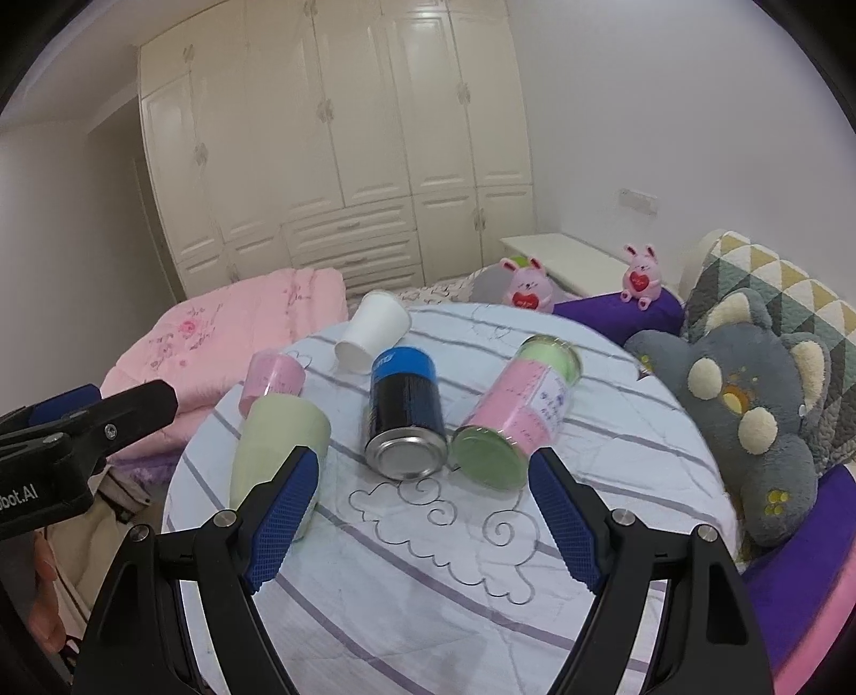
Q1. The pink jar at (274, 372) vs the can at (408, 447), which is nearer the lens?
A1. Between the can at (408, 447) and the pink jar at (274, 372), the nearer to the camera turns out to be the can.

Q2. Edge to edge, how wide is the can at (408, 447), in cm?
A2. Measured across, the can at (408, 447) comes to 5.7cm.

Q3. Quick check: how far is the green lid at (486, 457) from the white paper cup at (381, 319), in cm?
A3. From the green lid at (486, 457) to the white paper cup at (381, 319) it is 21.7cm.

